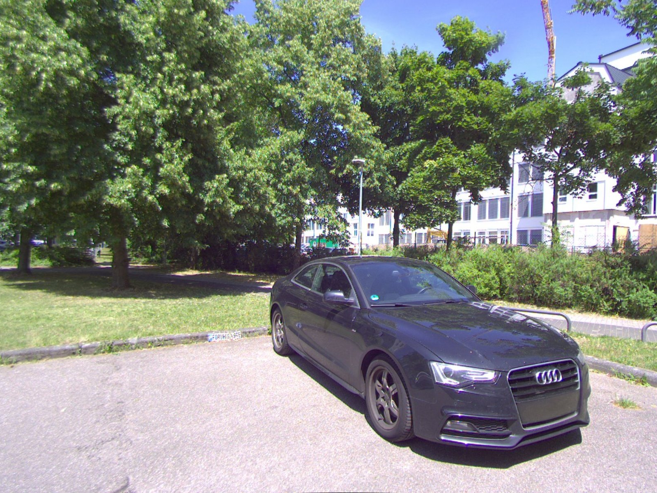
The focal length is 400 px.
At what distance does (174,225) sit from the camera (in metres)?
10.8

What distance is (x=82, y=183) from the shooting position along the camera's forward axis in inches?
432

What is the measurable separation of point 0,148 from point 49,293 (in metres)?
3.61

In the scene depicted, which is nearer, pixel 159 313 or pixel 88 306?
pixel 159 313

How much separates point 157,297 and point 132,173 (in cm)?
300

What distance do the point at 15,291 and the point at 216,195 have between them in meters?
6.06

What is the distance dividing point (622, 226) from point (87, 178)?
45604mm

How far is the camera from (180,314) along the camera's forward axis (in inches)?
315

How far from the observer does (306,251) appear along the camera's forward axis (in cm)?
2070

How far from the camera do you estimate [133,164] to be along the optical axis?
961 centimetres

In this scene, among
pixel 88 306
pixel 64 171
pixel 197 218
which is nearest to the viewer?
pixel 88 306

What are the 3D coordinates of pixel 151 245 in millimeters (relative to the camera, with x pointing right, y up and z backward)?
(-14261, 71, -33405)

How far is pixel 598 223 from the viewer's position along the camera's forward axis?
38.2 m

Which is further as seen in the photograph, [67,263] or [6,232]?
[67,263]

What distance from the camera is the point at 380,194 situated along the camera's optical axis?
16.6 meters

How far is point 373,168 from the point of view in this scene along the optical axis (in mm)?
16627

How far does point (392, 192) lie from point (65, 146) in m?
11.8

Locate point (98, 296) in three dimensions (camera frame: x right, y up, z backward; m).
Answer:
(-5.77, -1.21, -10.46)

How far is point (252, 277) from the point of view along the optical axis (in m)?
17.4

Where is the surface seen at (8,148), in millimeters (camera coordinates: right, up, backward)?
(-7233, 2141, -9576)

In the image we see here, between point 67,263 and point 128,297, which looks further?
point 67,263

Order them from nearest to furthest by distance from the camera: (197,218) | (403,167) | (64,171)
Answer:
(64,171) → (197,218) → (403,167)

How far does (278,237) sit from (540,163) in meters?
14.6
